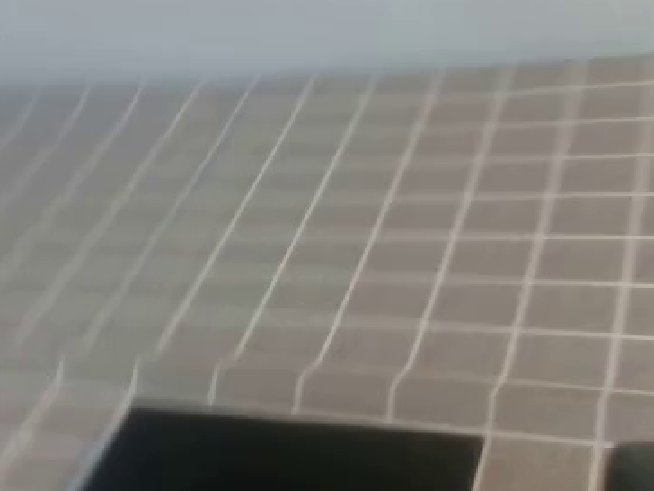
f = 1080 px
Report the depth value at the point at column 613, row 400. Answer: From where the picture was taken, the point at column 613, row 400 is about 50.5 cm away.
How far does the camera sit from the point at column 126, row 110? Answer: The point at column 126, row 110 is at a depth of 86.9 cm.
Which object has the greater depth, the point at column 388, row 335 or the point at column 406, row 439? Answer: Of the pair the point at column 388, row 335 and the point at column 406, row 439, the one farther out is the point at column 388, row 335.
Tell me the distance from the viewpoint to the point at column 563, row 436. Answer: From where the picture was taken, the point at column 563, row 436 is about 49.4 cm away.
